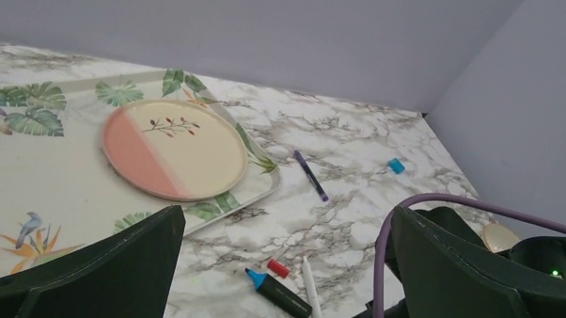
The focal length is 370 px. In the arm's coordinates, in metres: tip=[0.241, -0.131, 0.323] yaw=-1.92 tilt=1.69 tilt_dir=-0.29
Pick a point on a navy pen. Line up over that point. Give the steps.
Navy pen: pixel (268, 286)
Spot straight below the gripper: below the image
Gap right in the image ≈ 0.088 m
Gap up in the image ≈ 0.143 m
Image right, in the arm's axes = (cos(yaw), sin(yaw)) = (cos(-1.92), sin(-1.92)) = (-0.342, -0.940)
Image up, in the arm's axes = (-sin(yaw), cos(yaw)) = (0.940, -0.342)
Move = gap right × image right + gap up × image up = 0.088 × (-0.342, -0.940) + 0.143 × (0.940, -0.342) = (0.104, -0.132) m
New position = tip + move = (0.241, -0.131) + (0.104, -0.132) = (0.345, -0.263) m
Length of the move = √(0.104² + (-0.132)²) = 0.168 m
Lined up before moving (within 0.02 m)? 0.168 ≥ 0.02, so no
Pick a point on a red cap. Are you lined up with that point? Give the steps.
Red cap: pixel (275, 265)
Spot straight below the gripper: below the image
Gap right in the image ≈ 0.096 m
Gap up in the image ≈ 0.180 m
Image right, in the arm's axes = (cos(yaw), sin(yaw)) = (cos(-1.92), sin(-1.92)) = (-0.342, -0.940)
Image up, in the arm's axes = (-sin(yaw), cos(yaw)) = (0.940, -0.342)
Move = gap right × image right + gap up × image up = 0.096 × (-0.342, -0.940) + 0.180 × (0.940, -0.342) = (0.136, -0.152) m
New position = tip + move = (0.241, -0.131) + (0.136, -0.152) = (0.377, -0.283) m
Length of the move = √(0.136² + (-0.152)²) = 0.204 m
Lined up (within 0.02 m)? 0.204 ≥ 0.02, so no
